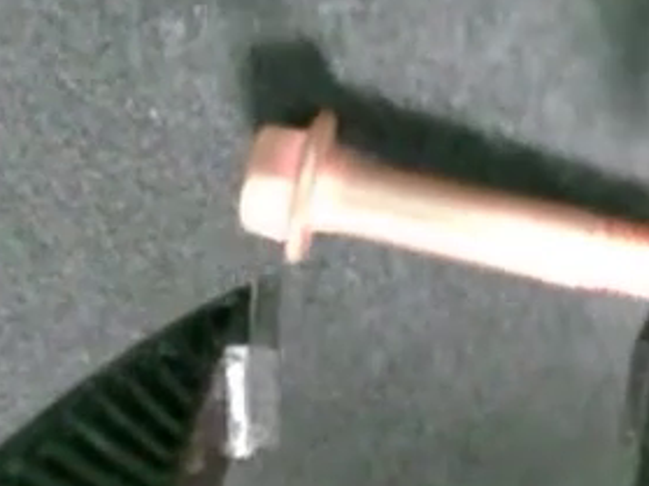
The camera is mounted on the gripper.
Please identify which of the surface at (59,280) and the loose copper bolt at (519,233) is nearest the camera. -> loose copper bolt at (519,233)
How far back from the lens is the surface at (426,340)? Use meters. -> 0.165
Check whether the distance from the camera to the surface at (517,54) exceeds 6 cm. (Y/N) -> Y
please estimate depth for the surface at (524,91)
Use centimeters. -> 13.0
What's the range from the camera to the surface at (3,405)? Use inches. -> 8.5
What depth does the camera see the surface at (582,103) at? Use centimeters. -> 12.9
